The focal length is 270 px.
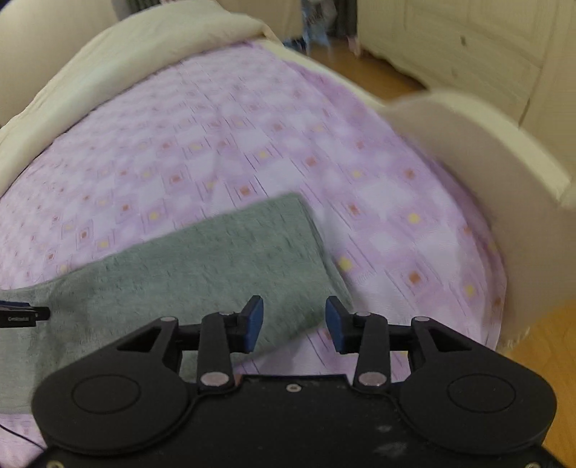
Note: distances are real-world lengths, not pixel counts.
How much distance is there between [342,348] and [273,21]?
2.19m

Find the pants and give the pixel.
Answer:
[202, 259]

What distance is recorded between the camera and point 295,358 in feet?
0.63

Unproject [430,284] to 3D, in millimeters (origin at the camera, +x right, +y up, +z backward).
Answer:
(121, -39, -214)

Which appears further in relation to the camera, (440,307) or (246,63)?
(246,63)

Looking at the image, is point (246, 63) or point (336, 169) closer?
point (336, 169)

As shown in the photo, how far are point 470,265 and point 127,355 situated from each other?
273mm

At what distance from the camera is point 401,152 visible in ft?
0.95

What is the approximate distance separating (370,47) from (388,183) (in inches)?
75.90

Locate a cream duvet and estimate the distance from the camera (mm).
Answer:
[144, 47], 523 mm

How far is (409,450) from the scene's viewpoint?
34 millimetres

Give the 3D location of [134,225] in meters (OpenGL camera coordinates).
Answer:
(-0.187, 0.019, -0.274)

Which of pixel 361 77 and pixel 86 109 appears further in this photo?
pixel 361 77

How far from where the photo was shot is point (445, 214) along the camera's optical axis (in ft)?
0.81

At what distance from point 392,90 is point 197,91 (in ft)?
4.60

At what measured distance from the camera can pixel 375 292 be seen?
0.700 ft

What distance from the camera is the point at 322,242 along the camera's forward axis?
0.789 ft

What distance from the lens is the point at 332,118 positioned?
34.1 cm

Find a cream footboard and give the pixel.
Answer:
(486, 144)

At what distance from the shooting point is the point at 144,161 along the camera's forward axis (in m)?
0.34
